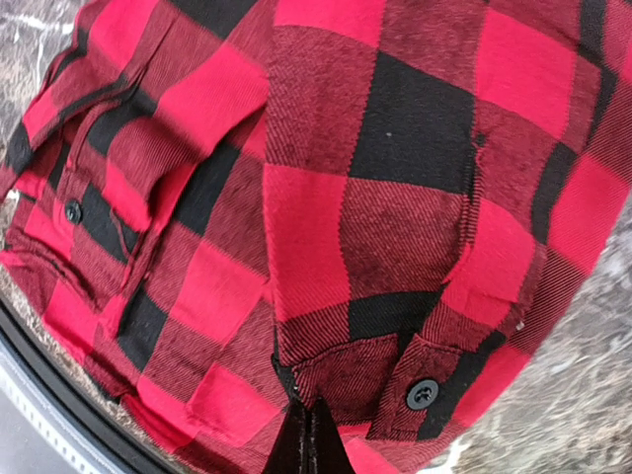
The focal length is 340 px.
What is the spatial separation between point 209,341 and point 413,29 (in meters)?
0.145

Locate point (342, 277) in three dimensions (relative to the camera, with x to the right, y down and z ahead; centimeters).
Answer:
(1.1, 1.3, 10.4)

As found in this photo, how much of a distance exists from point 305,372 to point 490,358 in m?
0.068

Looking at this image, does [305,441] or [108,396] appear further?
[108,396]

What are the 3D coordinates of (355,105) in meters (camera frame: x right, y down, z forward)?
(0.015, -0.040, 0.097)

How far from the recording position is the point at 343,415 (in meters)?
0.102

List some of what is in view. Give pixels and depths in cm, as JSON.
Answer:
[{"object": "buttoned sleeve cuff", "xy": [395, 380], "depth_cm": 10.2}]

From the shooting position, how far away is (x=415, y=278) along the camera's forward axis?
106mm

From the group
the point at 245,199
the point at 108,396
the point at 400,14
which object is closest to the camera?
the point at 400,14

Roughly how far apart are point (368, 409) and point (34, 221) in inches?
7.69

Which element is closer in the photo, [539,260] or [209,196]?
[539,260]

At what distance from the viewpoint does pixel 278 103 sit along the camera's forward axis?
0.093 metres

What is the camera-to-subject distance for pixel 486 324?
102mm

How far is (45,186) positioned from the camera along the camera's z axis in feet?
0.475

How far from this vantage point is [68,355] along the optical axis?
6.93 inches

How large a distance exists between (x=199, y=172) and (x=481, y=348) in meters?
0.122

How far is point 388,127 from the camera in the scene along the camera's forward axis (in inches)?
3.88

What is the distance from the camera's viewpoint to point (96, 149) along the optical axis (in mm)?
119
